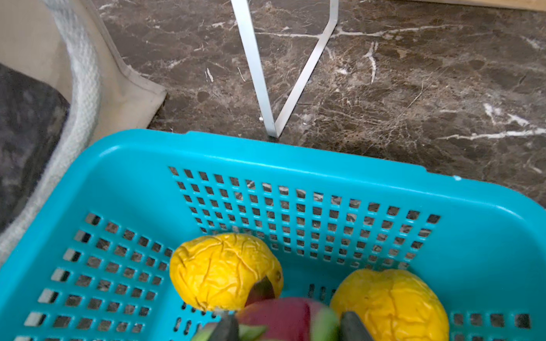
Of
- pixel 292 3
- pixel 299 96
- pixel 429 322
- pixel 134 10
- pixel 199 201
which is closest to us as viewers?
pixel 429 322

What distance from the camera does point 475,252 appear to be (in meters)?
0.133

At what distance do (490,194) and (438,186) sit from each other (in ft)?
0.078

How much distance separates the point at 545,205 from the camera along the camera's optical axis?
0.210m

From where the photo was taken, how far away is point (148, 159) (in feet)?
0.560

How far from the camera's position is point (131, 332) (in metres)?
0.189

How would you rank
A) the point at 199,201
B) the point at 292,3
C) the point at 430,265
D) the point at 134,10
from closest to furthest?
the point at 430,265 < the point at 199,201 < the point at 292,3 < the point at 134,10

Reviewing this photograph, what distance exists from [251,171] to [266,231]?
60mm

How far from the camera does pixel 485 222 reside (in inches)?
4.77

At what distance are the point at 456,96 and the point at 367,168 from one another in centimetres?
22.5

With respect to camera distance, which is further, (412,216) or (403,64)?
(403,64)

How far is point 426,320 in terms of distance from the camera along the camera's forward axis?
0.430ft

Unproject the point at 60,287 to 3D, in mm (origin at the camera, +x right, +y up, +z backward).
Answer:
(-117, -61, -150)

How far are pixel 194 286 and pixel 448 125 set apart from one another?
280 millimetres

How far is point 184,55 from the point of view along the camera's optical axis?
1.233ft

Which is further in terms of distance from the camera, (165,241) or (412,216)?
(165,241)

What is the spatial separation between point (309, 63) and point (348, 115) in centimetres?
9.1

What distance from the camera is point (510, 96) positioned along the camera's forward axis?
10.60 inches

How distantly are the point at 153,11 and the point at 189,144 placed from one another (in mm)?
388

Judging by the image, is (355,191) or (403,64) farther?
(403,64)

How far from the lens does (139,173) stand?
0.177m

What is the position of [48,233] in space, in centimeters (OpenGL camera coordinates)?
(-11.8, -3.2, -14.5)

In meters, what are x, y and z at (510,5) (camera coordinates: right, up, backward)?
(0.106, 0.069, -0.110)
